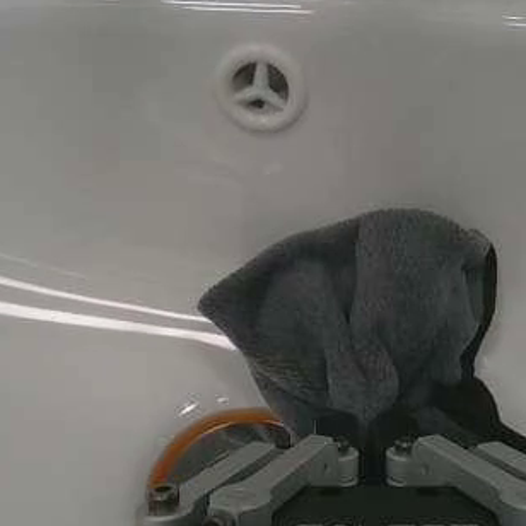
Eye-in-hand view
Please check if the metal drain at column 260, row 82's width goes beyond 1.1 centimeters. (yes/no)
yes
